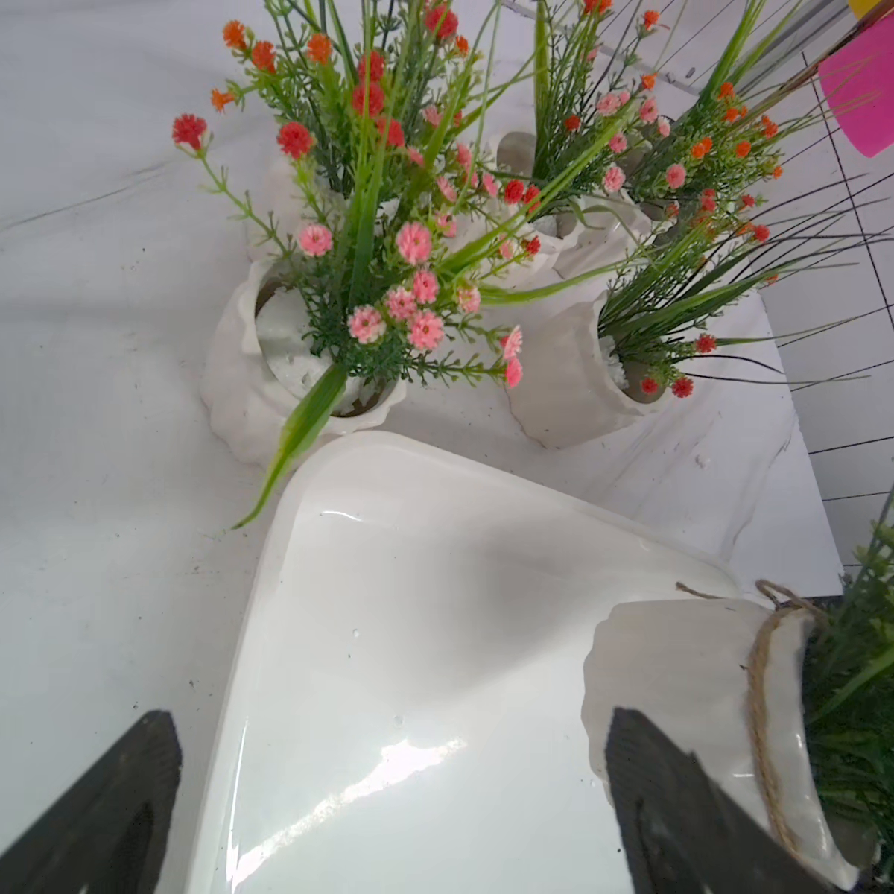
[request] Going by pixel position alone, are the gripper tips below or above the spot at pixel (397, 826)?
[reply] Above
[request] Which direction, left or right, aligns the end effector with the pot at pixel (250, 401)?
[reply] Left
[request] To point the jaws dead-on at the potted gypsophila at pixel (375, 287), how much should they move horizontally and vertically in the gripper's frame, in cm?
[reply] 0.1 centimetres left, 5.7 centimetres up
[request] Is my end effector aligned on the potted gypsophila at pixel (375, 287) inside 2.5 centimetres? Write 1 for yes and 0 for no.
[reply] 0
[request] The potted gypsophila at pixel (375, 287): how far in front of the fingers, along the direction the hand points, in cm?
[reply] ~11.2 centimetres
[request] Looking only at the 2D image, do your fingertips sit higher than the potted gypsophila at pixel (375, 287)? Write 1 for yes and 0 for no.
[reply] 0
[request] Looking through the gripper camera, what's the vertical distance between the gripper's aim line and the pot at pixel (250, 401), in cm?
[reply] 0.8 centimetres up
